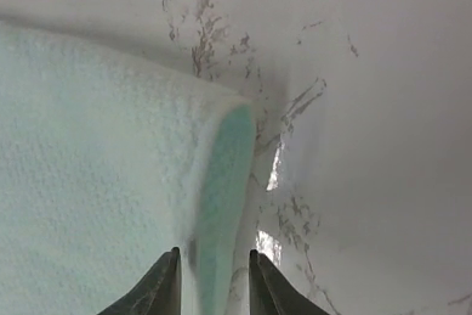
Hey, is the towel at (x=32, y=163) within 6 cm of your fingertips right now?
no
